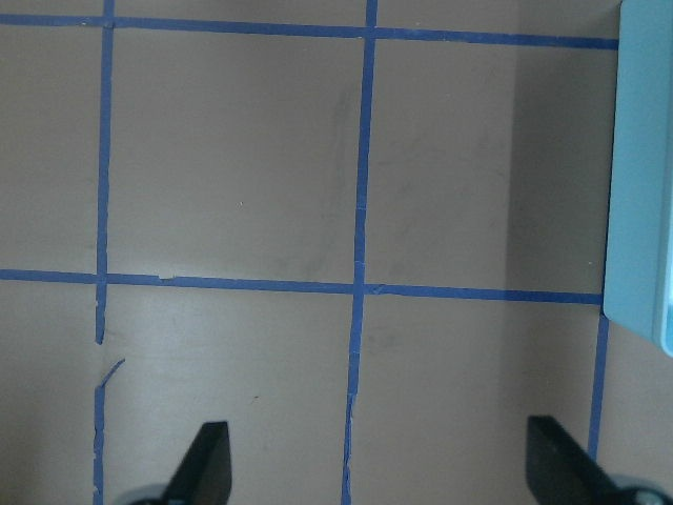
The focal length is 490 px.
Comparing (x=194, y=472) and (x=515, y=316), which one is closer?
(x=194, y=472)

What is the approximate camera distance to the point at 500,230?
1.525ft

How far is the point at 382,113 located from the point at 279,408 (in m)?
0.300

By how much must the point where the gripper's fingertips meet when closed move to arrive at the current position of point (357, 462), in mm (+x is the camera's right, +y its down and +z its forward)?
(6, 149, 321)

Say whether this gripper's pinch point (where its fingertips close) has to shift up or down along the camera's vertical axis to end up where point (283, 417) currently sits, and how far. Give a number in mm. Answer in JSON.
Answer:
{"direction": "down", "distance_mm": 103}

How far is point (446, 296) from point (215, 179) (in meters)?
0.246

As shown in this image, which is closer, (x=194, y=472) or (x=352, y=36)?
(x=194, y=472)

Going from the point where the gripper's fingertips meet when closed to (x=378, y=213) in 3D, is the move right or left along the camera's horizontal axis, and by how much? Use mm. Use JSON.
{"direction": "right", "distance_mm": 26}

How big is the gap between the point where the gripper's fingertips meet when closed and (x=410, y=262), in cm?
31.6

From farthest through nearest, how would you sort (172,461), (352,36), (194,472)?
(172,461), (352,36), (194,472)

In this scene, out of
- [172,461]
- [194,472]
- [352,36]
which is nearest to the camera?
[194,472]

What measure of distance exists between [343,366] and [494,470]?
0.183m

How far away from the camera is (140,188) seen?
1.517 ft

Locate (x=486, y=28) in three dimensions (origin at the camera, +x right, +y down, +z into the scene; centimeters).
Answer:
(13.7, -20.7, 45.2)

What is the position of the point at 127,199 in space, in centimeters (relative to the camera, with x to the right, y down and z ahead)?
(-20.0, -5.0, 46.3)

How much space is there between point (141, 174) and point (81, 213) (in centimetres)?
6.9

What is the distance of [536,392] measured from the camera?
18.75 inches

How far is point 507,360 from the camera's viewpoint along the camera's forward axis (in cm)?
47.4

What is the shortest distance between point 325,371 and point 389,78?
285 mm

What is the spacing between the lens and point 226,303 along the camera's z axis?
0.470m

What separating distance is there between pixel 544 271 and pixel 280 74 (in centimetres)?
31.2

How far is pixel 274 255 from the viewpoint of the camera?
46.7cm

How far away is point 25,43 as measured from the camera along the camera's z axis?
0.453 metres

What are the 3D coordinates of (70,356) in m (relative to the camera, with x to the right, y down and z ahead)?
(-0.260, 0.101, 0.474)

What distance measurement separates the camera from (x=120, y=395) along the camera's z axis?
0.477 metres

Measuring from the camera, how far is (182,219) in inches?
18.29
